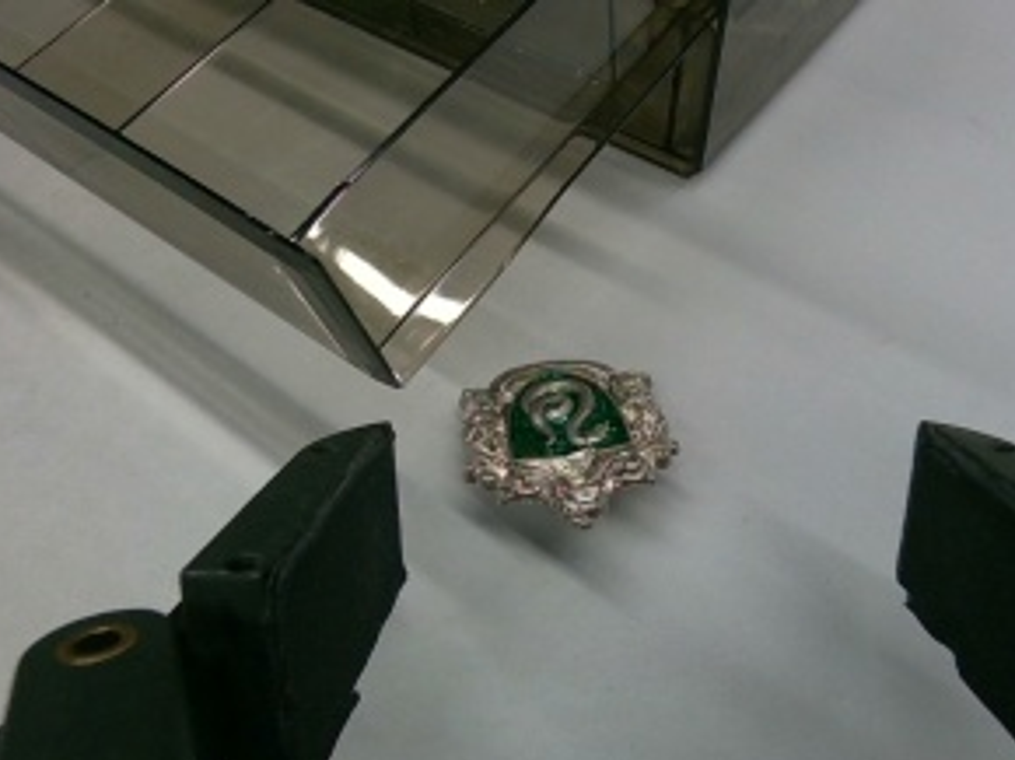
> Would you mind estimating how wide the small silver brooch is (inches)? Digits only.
1.2
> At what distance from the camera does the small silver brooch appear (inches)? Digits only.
4.7
